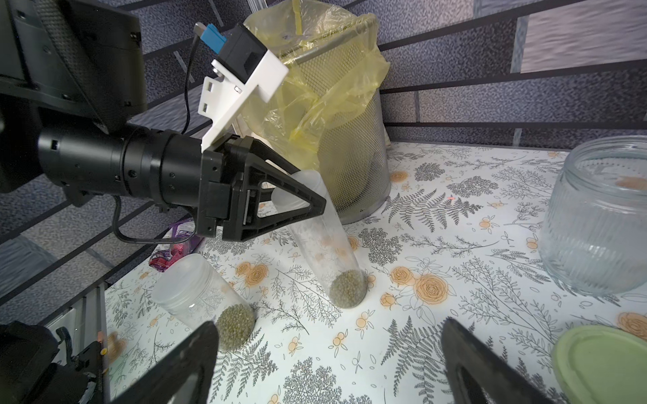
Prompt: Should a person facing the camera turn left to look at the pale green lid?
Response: yes

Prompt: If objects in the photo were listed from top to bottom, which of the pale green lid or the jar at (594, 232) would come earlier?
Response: the jar

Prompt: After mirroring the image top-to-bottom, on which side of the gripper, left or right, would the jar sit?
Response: right

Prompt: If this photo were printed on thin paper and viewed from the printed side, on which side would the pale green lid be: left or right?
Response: right

